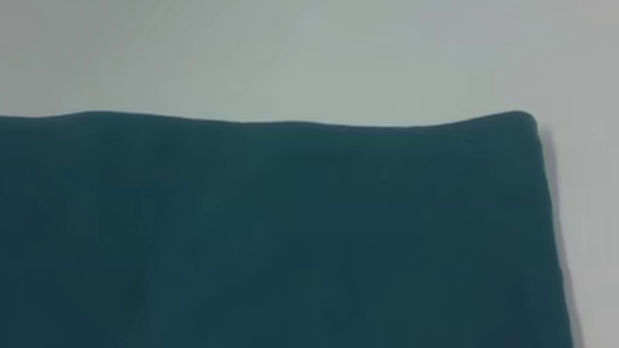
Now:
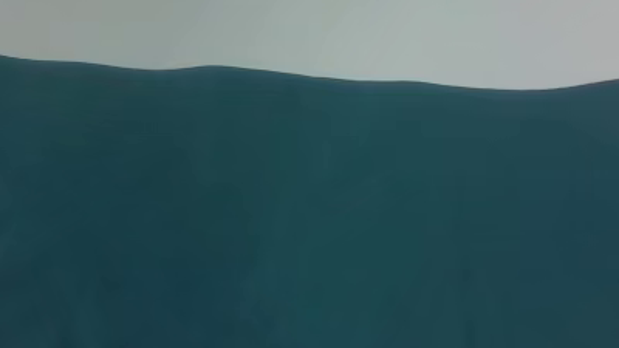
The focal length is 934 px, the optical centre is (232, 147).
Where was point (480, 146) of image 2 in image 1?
[369, 183]
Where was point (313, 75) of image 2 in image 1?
[199, 117]
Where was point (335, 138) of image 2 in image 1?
[222, 180]
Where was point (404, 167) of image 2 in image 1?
[293, 208]
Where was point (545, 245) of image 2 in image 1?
[437, 281]
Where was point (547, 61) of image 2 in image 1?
[431, 97]
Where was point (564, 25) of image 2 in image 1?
[446, 62]
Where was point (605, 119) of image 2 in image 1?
[490, 153]
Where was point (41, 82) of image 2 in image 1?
out of view
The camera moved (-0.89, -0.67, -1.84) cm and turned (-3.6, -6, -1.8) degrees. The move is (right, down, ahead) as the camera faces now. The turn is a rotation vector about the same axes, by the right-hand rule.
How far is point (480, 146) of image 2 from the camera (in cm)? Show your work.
Same point in image 1: (369, 183)
Lens distortion: small
Corrected for the turn = (369, 183) rotated by (3.6, 6, 1.8) degrees = (470, 130)
Shift in y = 130 - 146 = -16 px
Pixels from centre = 130 - 147 = -17 px
Depth = (focal length · move down - pixels from centre · move ahead) / shift = (934 · (-0.67) - (-17) · (-1.84)) / (-16) = (-625.78 - 31.28) / (-16) = -657.06 / (-16) = 41.1 cm
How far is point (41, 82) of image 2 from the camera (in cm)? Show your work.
Same point in image 1: out of view, so can't triangulate
Depth by eye ≈ 50.4 cm
